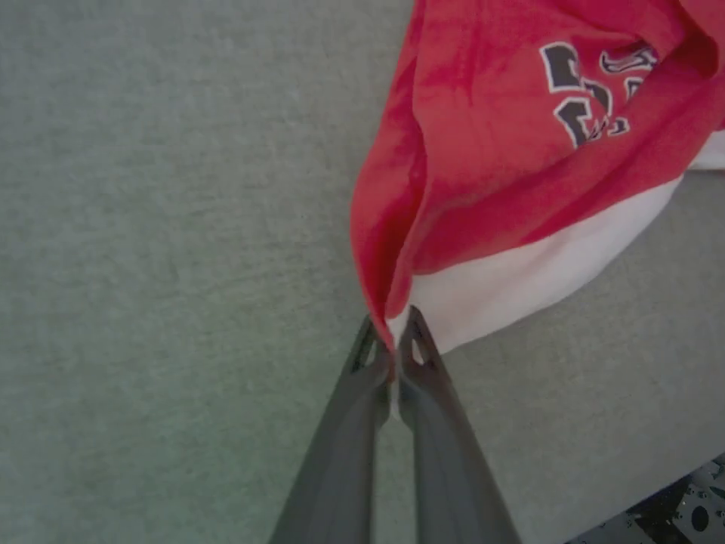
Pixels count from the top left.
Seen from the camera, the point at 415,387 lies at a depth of 75mm.
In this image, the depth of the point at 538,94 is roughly 101mm.
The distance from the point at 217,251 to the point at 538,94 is 104mm.
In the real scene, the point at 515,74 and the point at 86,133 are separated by 126mm, point to point.
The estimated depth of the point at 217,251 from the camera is 114mm.
